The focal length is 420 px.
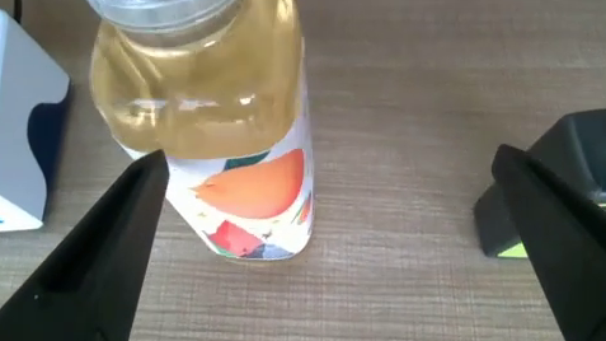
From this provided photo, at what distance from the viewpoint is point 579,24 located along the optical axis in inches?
11.64

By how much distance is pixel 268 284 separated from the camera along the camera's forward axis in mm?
224

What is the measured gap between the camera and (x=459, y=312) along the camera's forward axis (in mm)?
214

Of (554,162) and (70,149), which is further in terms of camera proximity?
(70,149)

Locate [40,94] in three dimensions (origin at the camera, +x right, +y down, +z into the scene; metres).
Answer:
(-0.156, -0.045, 0.240)

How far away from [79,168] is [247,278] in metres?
0.132

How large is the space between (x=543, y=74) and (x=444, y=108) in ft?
0.243

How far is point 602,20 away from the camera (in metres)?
0.296

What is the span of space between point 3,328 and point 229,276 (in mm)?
167

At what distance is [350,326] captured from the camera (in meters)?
0.213

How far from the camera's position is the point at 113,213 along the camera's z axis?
0.090 meters

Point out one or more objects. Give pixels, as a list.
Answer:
- bottle (202, 107)

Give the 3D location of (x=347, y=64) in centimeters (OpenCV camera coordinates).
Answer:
(3.1, -7.4, 28.8)

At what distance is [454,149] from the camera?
0.255 meters

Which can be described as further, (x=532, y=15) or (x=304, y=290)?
(x=532, y=15)

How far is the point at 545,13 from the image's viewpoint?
302 mm

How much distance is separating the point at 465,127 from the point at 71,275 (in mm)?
241

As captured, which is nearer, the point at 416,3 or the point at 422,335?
the point at 422,335
